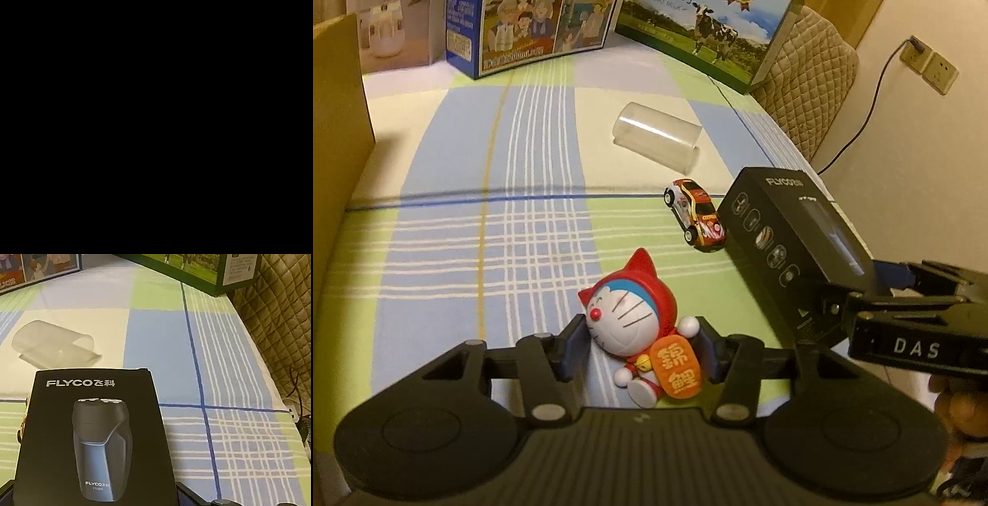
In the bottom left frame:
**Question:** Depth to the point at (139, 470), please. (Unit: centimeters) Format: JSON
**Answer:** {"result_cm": 12.7}

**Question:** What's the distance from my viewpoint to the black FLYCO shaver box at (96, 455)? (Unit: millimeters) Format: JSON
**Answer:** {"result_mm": 129}

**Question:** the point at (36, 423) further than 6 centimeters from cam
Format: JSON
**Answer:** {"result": true}

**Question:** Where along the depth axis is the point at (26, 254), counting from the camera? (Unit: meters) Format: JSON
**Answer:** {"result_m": 0.409}

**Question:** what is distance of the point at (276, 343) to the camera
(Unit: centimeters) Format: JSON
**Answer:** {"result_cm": 67.1}

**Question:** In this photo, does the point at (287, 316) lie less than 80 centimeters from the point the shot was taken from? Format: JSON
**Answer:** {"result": true}

